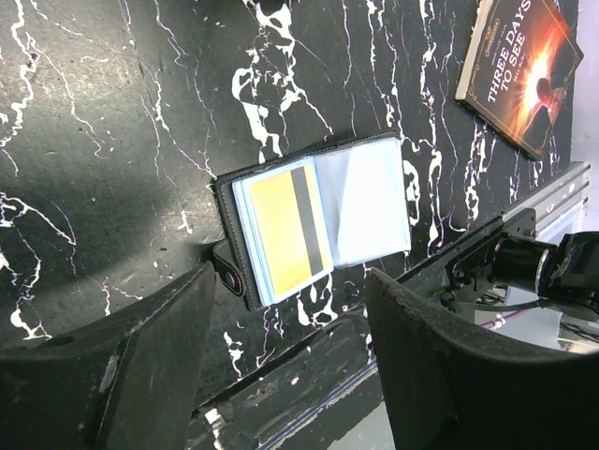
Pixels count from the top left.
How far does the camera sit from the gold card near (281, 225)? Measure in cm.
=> 26cm
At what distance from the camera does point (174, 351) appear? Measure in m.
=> 0.10m
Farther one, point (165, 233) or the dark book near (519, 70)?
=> The dark book near (519, 70)
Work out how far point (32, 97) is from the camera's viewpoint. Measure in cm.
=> 18cm
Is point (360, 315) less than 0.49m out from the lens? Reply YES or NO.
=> YES
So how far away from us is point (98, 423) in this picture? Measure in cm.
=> 7cm
